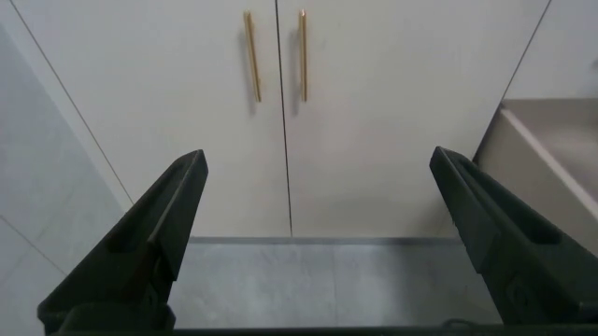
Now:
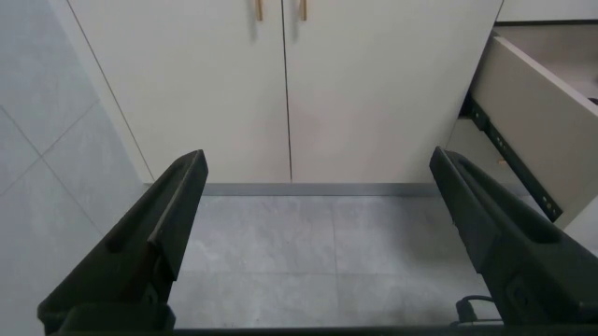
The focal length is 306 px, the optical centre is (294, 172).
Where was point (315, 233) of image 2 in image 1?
[316, 287]
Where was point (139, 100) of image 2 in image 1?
[134, 167]
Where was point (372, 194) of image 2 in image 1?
[373, 242]
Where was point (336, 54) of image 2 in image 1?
[337, 128]
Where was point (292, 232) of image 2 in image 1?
[293, 286]
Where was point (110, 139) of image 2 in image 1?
[105, 204]
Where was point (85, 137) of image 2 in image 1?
[78, 211]
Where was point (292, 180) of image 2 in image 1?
[293, 234]
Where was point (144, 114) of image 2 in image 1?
[139, 179]
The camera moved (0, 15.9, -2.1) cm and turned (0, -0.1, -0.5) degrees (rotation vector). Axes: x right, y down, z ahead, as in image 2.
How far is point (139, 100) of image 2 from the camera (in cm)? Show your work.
Same point in image 1: (134, 167)
Lens distortion: small
Corrected for the turn = (134, 167) rotated by (0, 0.1, 0.5) degrees = (135, 166)
Disparity in y = 166 - 100 = 66 px
Pixels from centre = 166 - 172 = -6 px
Depth = (focal length * move down - pixels from centre * move ahead) / disparity = (306 * 15.9 - (-6) * (-2.1)) / 66 = (4865.4 - 12.6) / 66 = 4852.8 / 66 = 73.5 cm
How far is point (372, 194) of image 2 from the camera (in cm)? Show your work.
Same point in image 1: (373, 242)
Lens distortion: small
Corrected for the turn = (373, 242) rotated by (0, 0.1, 0.5) degrees = (373, 243)
Disparity in y = 243 - 194 = 49 px
Pixels from centre = 243 - 172 = 71 px
Depth = (focal length * move down - pixels from centre * move ahead) / disparity = (306 * 15.9 - 71 * (-2.1)) / 49 = (4865.4 - (-149.1)) / 49 = 5014.5 / 49 = 102.3 cm
